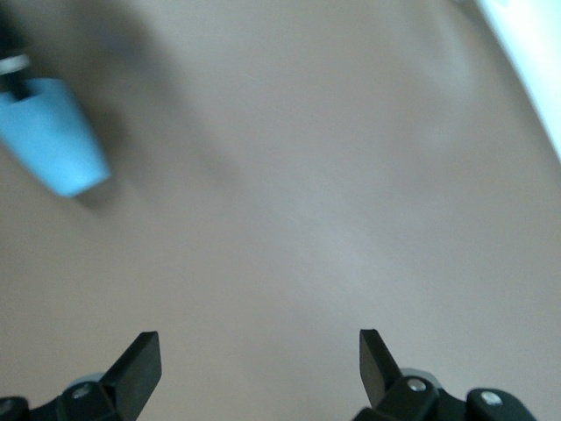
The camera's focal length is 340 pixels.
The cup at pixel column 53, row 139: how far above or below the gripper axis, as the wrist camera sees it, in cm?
up 11.1 cm
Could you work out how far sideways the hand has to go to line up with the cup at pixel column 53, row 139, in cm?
left 21.6 cm
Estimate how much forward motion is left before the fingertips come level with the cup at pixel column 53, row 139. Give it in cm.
about 18.7 cm
